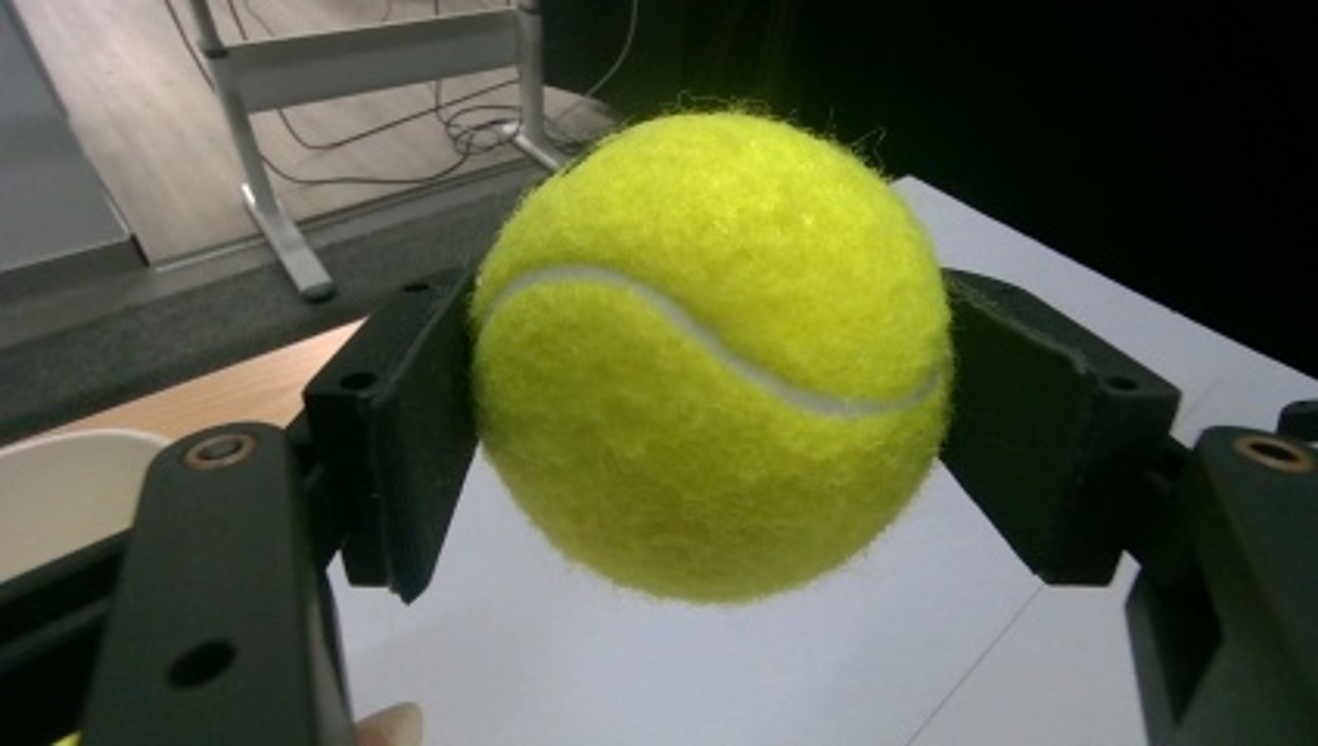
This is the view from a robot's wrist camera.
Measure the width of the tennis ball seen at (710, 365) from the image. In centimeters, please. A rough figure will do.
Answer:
7
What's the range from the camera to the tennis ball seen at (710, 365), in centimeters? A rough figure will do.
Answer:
8
